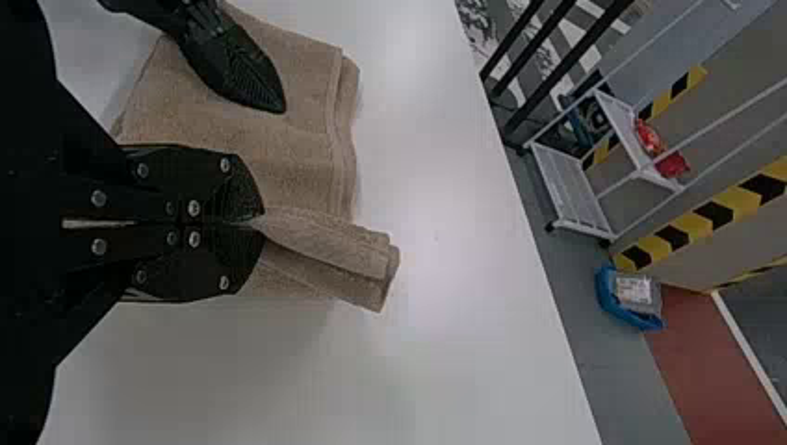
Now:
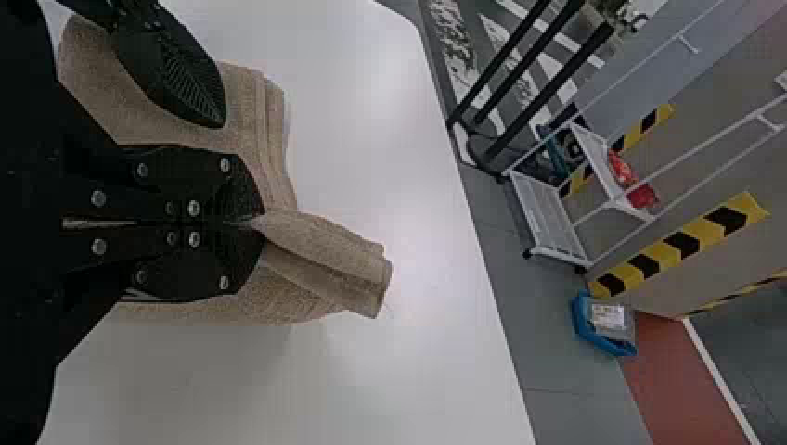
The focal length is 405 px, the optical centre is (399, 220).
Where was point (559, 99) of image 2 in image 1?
[582, 67]
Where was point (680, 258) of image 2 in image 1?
[711, 229]
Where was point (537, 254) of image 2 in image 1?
[559, 228]
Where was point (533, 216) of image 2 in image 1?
[556, 188]
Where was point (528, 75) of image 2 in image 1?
[548, 43]
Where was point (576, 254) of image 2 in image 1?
[600, 227]
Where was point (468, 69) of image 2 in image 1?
[487, 39]
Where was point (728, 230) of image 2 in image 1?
[765, 199]
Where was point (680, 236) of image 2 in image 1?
[711, 206]
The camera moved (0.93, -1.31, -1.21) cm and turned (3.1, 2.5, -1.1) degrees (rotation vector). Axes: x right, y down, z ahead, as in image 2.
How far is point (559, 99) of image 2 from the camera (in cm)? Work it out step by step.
In image 1: (582, 67)
Lens distortion: small
Corrected for the turn = (582, 67) rotated by (-3.1, -2.5, 1.1) degrees = (561, 97)
Shift in x = 561 - 559 = 2 px, too small to triangulate
Estimated depth ~ 373.1 cm
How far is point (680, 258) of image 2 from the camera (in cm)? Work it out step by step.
In image 1: (711, 229)
Lens distortion: small
Corrected for the turn = (711, 229) rotated by (-3.1, -2.5, 1.1) degrees = (684, 256)
Shift in x = 684 - 680 = 4 px, too small to triangulate
Estimated depth ~ 178.8 cm
